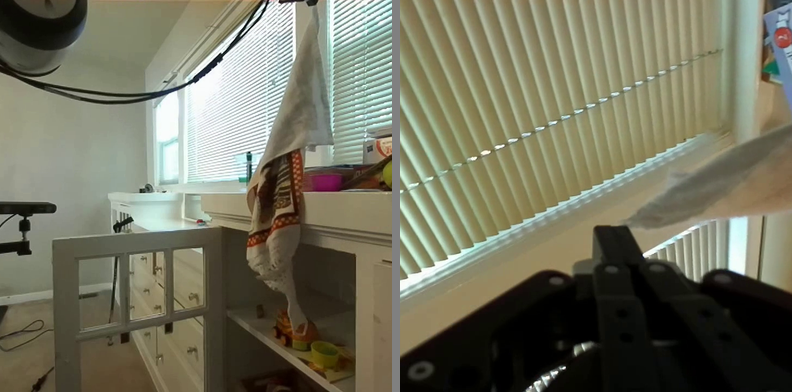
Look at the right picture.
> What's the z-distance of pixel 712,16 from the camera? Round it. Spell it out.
fifty-six centimetres
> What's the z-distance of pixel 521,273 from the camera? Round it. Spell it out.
fifty-nine centimetres
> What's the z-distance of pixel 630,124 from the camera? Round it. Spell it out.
fifty-nine centimetres
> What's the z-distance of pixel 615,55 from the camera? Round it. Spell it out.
fifty-two centimetres
